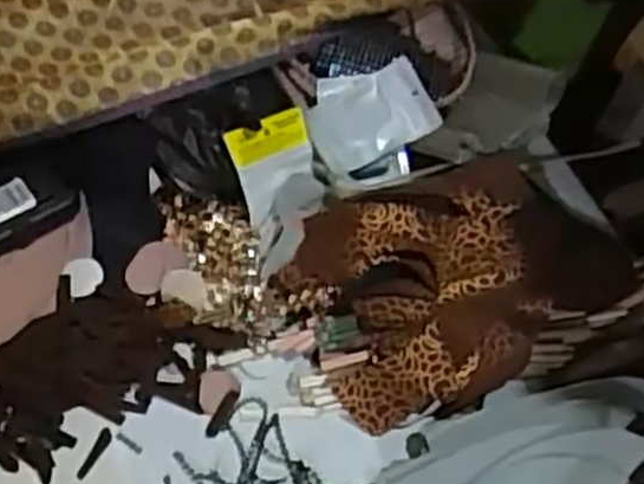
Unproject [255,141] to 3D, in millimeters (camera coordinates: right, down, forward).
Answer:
(-54, -80, 722)

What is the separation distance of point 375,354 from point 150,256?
19.6cm

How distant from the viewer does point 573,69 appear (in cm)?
124.2

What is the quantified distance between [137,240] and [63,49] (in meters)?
0.19

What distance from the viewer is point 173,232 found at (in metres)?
0.72

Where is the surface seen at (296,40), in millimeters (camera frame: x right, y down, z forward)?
(-24, -174, 790)

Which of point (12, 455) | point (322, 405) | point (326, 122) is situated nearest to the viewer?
point (12, 455)

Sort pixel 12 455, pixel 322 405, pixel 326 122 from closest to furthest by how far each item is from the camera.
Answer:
pixel 12 455 < pixel 322 405 < pixel 326 122

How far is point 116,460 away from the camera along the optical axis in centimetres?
63.9

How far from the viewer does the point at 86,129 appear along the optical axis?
2.381ft

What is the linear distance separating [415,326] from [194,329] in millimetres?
169

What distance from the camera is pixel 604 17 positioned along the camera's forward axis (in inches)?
44.40

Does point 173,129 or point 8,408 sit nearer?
point 8,408

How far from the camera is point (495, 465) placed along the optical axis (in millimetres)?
637

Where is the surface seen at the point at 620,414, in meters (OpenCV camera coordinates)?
(0.205, 0.120, 0.645)

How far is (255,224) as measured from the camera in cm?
71.3

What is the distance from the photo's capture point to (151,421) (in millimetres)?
661

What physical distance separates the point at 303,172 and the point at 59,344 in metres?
0.24

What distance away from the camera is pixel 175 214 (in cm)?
72.8

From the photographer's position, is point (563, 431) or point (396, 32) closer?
point (563, 431)

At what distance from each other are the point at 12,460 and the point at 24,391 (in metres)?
0.05

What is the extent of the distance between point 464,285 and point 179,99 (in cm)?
27.0

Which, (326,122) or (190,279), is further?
(326,122)
